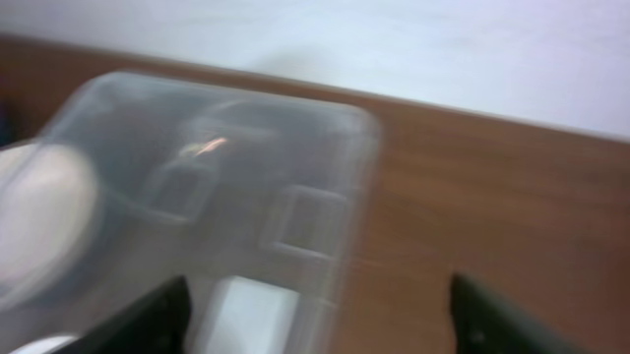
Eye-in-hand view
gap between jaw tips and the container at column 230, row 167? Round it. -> roughly 0.34 m
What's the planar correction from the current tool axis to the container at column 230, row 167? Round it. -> left 0.11 m, then down 0.09 m
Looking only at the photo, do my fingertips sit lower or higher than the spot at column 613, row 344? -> higher
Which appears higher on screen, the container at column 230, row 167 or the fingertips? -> the container at column 230, row 167
